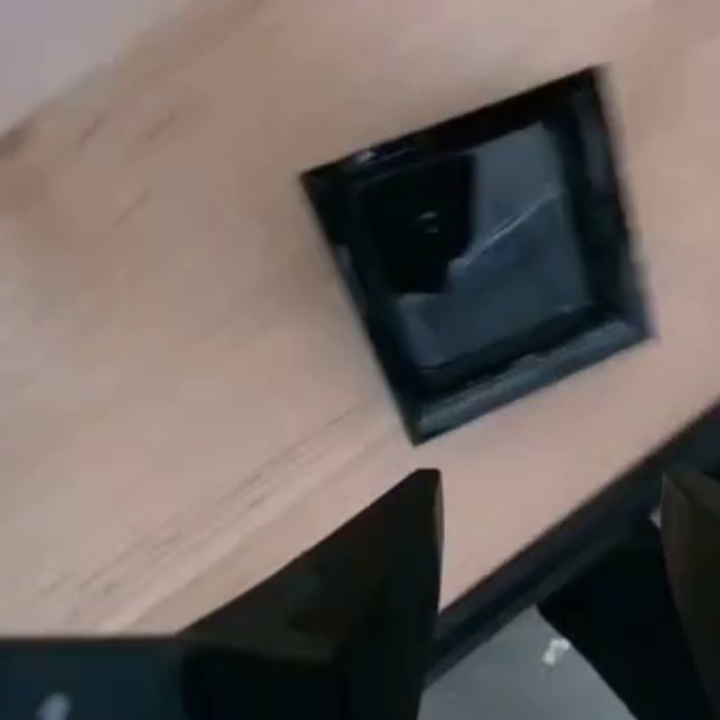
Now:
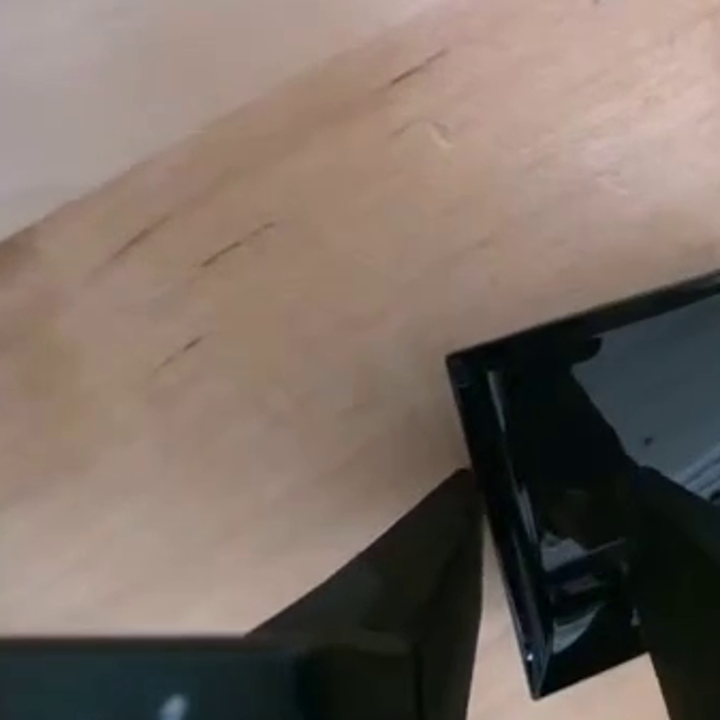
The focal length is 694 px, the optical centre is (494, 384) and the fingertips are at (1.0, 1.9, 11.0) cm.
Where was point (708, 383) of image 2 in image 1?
[529, 203]
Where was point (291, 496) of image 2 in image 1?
[227, 314]
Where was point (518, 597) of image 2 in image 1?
[396, 381]
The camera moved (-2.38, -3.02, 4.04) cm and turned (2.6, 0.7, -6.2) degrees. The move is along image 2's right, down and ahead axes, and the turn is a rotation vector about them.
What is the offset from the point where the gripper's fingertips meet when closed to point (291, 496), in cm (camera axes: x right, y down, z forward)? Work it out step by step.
Same point in image 1: (227, 314)
Lens distortion: small
With the camera's turn undone = (227, 314) rotated by (-2.6, -0.7, 6.2) degrees = (226, 317)
Parallax in y = 317 - 496 = -179 px
Pixels from centre = 317 - 384 = -67 px
Depth = (focal length · move down - pixels from centre · move ahead) / parallax = (694 · (-3.02) - (-67) · 4.04) / (-179) = (-2095.88 - (-270.68)) / (-179) = -1825.2 / (-179) = 10.2 cm
Right of the camera = (x - centre x) · depth / focal length = (291 - 494) · 10.2 / 694 = -3.0 cm
Down from the camera = (y - centre y) · depth / focal length = (496 - 384) · 10.2 / 694 = 1.6 cm
Offset = (right, down, depth) - fingertips = (-3.0, 1.6, 10.2) - (1.0, 1.9, 11.0) = (-4.0, -0.3, -0.8) cm
Between the fingers? maybe
